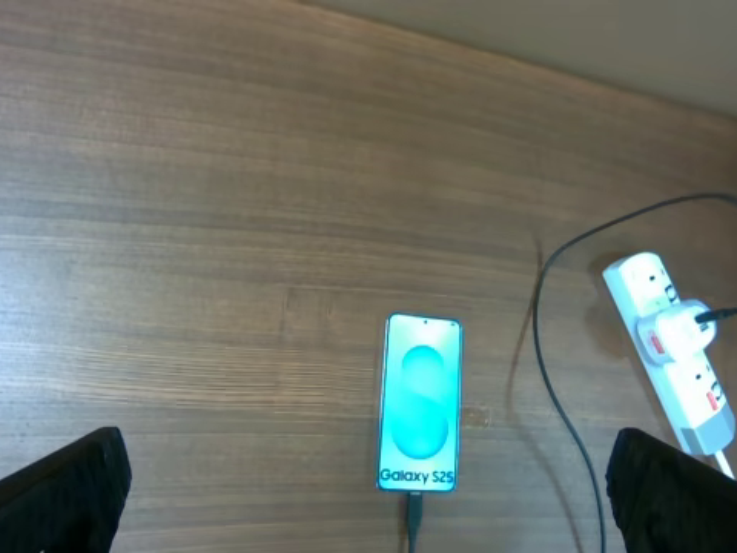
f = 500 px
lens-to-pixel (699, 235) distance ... 569 mm
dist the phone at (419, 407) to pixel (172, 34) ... 395 mm
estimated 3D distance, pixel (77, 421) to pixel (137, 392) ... 43 mm
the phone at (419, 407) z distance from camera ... 421 mm
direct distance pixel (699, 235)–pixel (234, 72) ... 538 mm
